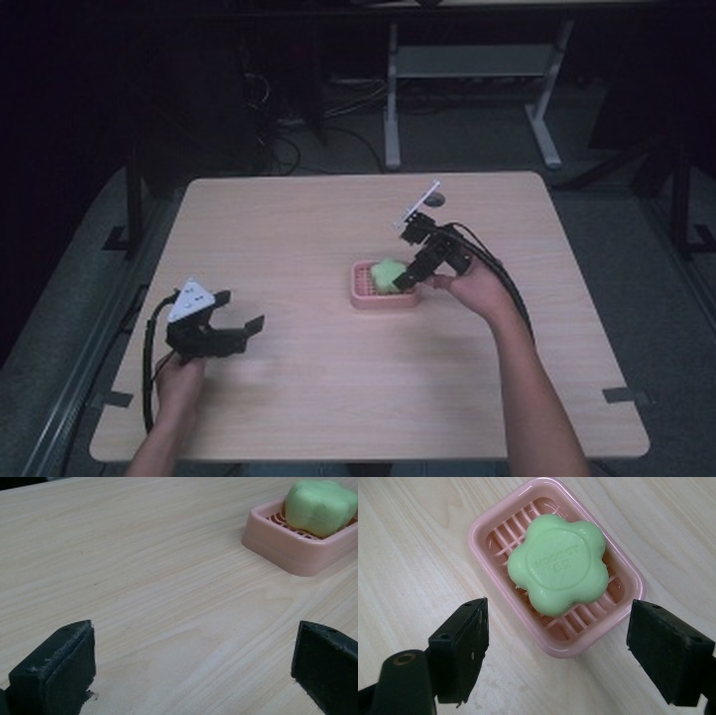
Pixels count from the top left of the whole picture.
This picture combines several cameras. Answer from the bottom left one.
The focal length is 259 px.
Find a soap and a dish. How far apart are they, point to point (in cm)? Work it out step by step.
Soap: pixel (319, 506), depth ~ 23.7 cm
Dish: pixel (306, 542), depth ~ 22.2 cm
Gap in the image plane ~ 4.3 cm
Depth gap = 23.7 - 22.2 = 1.5 cm
Total distance = sqrt(gap in the image plane**2 + depth gap**2) = sqrt(4.3**2 + 1.5**2) = 4.6 cm
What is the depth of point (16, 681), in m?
0.062
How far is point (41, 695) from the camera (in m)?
0.063
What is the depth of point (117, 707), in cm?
15.2
